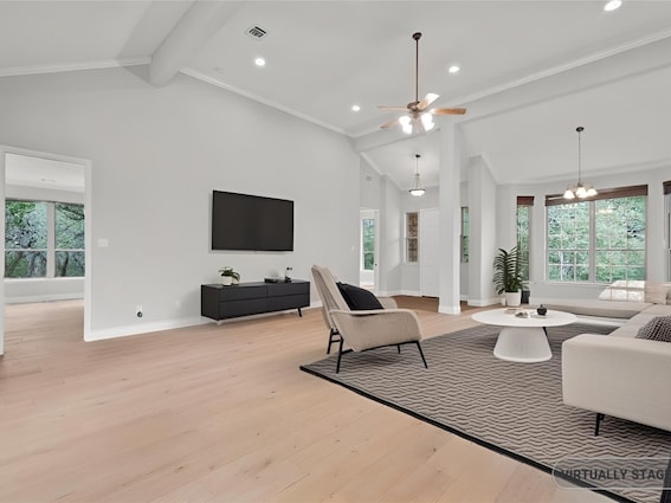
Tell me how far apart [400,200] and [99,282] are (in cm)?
727

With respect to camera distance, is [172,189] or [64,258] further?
[64,258]

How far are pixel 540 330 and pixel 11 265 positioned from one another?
1023cm

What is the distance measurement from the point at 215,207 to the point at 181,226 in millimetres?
610

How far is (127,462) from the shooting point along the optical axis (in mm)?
1826

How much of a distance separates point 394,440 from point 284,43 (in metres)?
4.54

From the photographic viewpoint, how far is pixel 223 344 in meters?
4.18

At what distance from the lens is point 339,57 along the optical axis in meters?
4.89

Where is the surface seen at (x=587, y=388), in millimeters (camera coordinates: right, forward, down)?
(1433, 2117, 783)

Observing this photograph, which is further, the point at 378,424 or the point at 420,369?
the point at 420,369

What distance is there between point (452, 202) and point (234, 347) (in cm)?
441

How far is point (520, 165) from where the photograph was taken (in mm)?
7608

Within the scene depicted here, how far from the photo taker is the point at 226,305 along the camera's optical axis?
5.08 metres

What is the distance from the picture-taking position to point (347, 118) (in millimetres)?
7100

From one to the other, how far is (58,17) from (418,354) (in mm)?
4646

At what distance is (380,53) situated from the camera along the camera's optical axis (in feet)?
15.8

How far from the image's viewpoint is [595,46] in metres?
4.77

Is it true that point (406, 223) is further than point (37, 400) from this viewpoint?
Yes

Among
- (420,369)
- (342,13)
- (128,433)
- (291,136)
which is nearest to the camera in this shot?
(128,433)

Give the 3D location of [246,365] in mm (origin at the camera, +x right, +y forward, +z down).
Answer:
(-857, 3434, 1090)

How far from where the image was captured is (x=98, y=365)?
3.37 meters

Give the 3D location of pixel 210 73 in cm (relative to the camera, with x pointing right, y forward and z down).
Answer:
(-187, 529, -264)

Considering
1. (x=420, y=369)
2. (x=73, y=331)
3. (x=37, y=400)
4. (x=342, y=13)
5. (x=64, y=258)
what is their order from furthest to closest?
(x=64, y=258) → (x=73, y=331) → (x=342, y=13) → (x=420, y=369) → (x=37, y=400)
